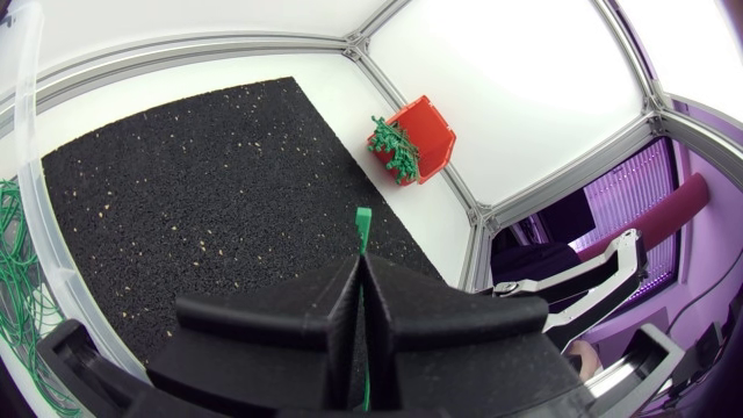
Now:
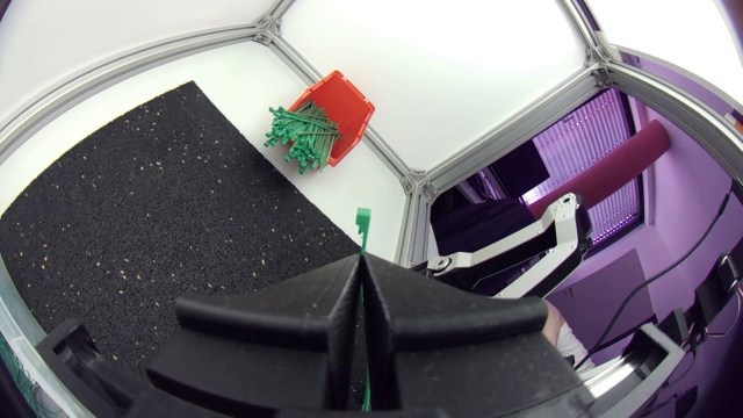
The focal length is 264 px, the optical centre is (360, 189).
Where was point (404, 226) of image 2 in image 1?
[469, 255]
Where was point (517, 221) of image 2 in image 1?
[568, 263]
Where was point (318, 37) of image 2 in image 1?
[405, 62]
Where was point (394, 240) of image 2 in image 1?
[458, 267]
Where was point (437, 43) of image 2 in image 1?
[515, 82]
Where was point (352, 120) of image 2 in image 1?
[434, 145]
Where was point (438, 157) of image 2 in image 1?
[504, 193]
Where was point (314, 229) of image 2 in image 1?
[397, 240]
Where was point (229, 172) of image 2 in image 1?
[325, 170]
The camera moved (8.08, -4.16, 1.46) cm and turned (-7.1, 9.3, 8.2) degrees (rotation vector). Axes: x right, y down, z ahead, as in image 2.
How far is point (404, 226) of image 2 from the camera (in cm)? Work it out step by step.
Match in image 1: (469, 255)
Lens distortion: too large to triangulate
Estimated depth: about 69.0 cm
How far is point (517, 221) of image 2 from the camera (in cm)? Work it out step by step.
Match in image 1: (568, 263)
Lens distortion: too large to triangulate
Estimated depth: about 95.7 cm
